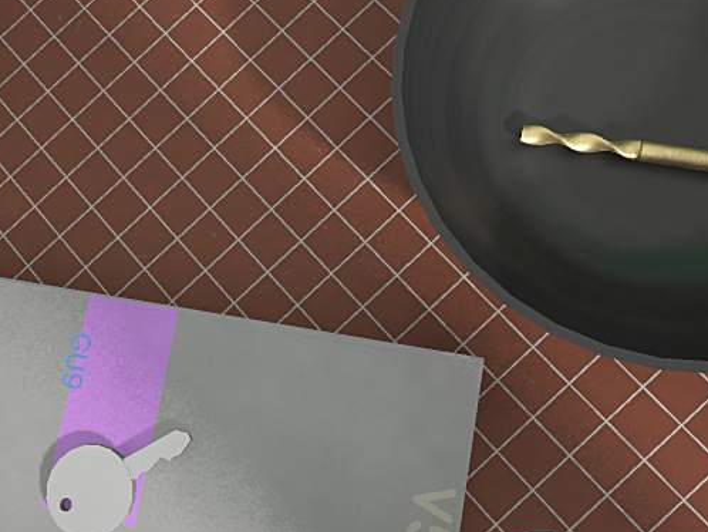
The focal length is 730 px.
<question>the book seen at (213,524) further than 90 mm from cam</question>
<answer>Yes</answer>
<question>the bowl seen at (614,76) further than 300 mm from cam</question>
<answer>No</answer>
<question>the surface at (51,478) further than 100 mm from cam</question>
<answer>Yes</answer>
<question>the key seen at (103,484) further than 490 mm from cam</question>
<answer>No</answer>
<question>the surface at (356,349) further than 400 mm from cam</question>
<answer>No</answer>
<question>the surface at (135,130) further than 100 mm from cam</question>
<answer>Yes</answer>
